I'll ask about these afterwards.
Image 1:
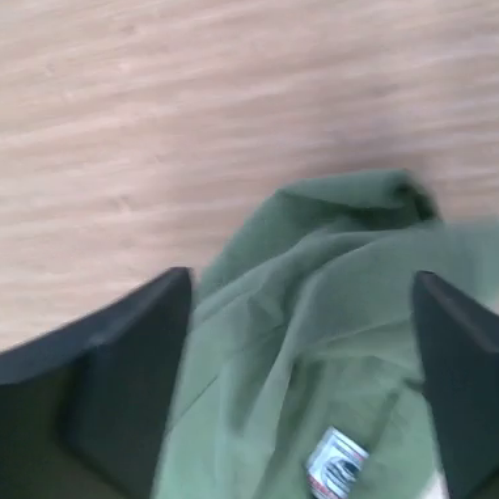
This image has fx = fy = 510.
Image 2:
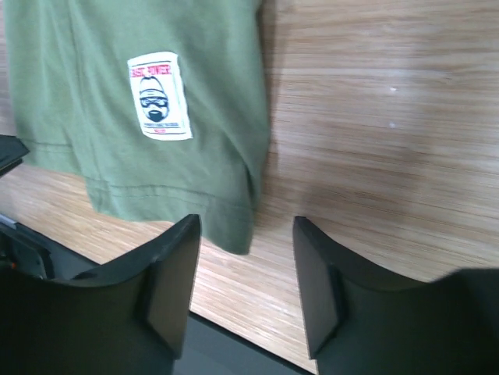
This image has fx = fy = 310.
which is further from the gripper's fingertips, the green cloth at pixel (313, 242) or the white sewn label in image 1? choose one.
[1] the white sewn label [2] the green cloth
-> 1
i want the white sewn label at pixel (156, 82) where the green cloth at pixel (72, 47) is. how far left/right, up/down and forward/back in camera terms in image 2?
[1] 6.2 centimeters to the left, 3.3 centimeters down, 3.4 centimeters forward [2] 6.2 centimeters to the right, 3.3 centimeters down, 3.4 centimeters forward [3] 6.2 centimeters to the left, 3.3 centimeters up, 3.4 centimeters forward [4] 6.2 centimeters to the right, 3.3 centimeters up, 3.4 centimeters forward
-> 3
